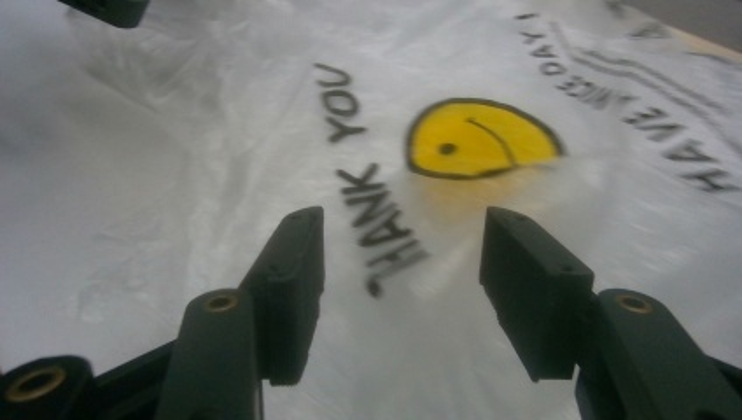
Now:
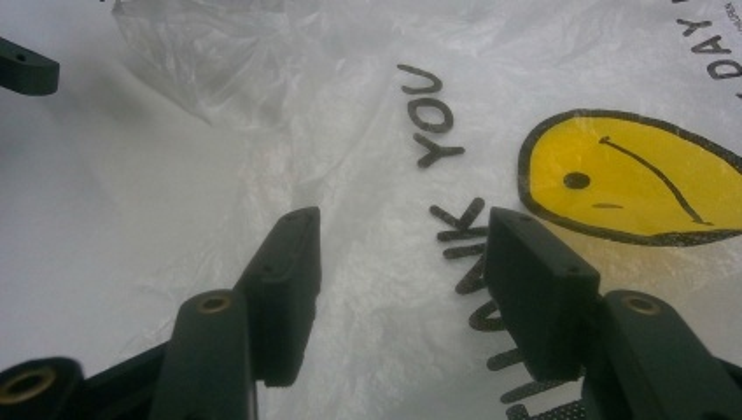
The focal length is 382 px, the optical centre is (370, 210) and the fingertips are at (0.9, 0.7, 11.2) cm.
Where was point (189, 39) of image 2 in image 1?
[137, 41]
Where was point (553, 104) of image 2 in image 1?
[435, 94]
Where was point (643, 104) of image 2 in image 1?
[498, 93]
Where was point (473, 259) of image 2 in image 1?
[367, 204]
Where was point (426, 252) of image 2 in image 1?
[331, 202]
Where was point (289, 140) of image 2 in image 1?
[225, 123]
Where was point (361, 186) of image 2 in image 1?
[282, 155]
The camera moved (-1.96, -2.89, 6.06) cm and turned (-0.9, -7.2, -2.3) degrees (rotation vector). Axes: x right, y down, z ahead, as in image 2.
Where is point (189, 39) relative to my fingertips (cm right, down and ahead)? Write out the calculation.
Same point in image 1: (137, 41)
Lens distortion: small, but the shift is too small to rely on once the turn is undone
Depth by eye ≈ 27.5 cm
Right of the camera = (x − centre x) × depth ÷ focal length = (189 − 370) × 27.5 ÷ 382 = -13.0 cm
Down from the camera = (y − centre y) × depth ÷ focal length = (39 − 210) × 27.5 ÷ 382 = -12.3 cm
Offset = (right, down, depth) − fingertips = (-13.0, -12.3, 27.5) − (0.9, 0.7, 11.2) = (-13.9, -13.0, 16.3) cm
Would the fingertips close on that exact spot? no
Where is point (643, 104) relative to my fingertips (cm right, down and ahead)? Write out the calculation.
Same point in image 1: (498, 93)
Lens distortion: small
With the camera's turn undone = (498, 93) rotated by (0.9, 7.2, 2.3) degrees = (560, 86)
Shift in x = 560 − 643 = -83 px
Pixels from centre = 560 − 370 = 190 px
Depth = (focal length × move right − pixels from centre × move ahead) ÷ shift = (382 × (-1.96) − 190 × 6.06) ÷ (-83) = (-748.72 − 1151.4) ÷ (-83) = -1900.12 ÷ (-83) = 22.9 cm
Right of the camera = (x − centre x) × depth ÷ focal length = (643 − 370) × 22.9 ÷ 382 = 16.4 cm
Down from the camera = (y − centre y) × depth ÷ focal length = (104 − 210) × 22.9 ÷ 382 = -6.4 cm
Offset = (right, down, depth) − fingertips = (16.4, -6.4, 22.9) − (0.9, 0.7, 11.2) = (15.5, -7.1, 11.7) cm
Would the fingertips close on that exact spot? no
